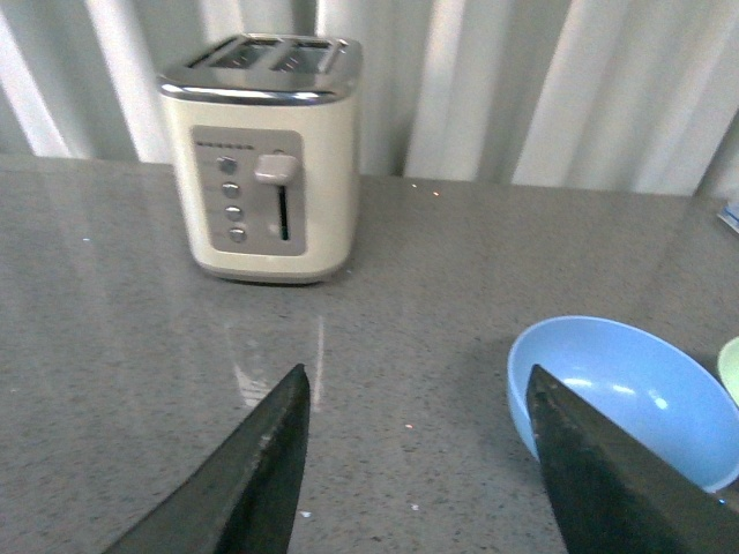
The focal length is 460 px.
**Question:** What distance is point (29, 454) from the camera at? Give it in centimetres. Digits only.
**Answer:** 28.5

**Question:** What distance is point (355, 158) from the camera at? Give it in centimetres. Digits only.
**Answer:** 42.8

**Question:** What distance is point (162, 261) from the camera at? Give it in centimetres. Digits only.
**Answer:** 46.5

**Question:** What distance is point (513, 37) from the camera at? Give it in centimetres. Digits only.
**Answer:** 56.2

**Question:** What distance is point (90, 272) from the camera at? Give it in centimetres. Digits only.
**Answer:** 44.5

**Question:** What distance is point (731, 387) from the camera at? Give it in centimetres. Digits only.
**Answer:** 30.0

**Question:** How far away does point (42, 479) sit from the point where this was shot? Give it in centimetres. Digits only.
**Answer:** 27.2

